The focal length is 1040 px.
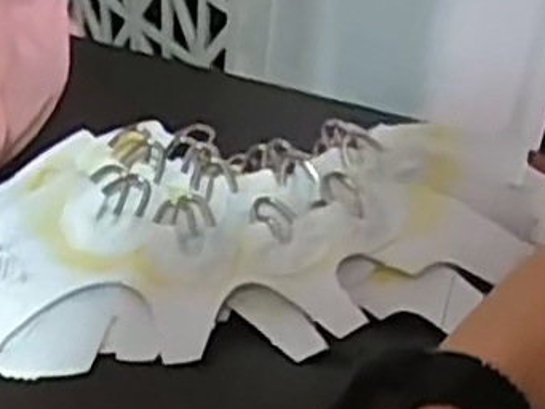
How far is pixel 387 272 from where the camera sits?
410 mm

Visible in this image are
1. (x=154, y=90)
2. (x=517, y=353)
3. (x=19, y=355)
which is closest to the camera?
(x=517, y=353)

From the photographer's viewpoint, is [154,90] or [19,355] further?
[154,90]

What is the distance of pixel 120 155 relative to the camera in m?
0.43

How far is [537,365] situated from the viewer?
0.34 metres

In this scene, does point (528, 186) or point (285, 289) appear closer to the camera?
point (285, 289)

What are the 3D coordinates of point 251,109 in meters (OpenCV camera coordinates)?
(-0.011, -0.049, 0.543)

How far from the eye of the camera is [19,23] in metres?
0.50

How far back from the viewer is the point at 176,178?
16.82 inches

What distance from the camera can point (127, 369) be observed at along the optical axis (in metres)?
0.38

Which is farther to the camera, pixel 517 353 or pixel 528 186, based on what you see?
pixel 528 186

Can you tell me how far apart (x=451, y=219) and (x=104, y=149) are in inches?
5.59

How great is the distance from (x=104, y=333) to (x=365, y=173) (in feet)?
0.40

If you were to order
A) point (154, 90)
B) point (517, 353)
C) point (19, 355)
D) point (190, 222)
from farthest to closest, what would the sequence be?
1. point (154, 90)
2. point (190, 222)
3. point (19, 355)
4. point (517, 353)

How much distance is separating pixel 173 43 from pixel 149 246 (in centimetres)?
36.1

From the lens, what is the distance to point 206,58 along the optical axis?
2.352 feet

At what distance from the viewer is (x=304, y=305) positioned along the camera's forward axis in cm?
39.5

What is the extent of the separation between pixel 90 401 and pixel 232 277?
2.87 inches

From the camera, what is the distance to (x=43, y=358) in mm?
372

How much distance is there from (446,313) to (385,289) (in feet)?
0.08

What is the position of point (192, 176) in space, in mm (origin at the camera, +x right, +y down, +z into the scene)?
(-33, -11, 425)

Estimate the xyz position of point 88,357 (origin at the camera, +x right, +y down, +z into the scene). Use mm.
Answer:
(-67, 56, 377)

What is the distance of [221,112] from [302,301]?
0.599ft
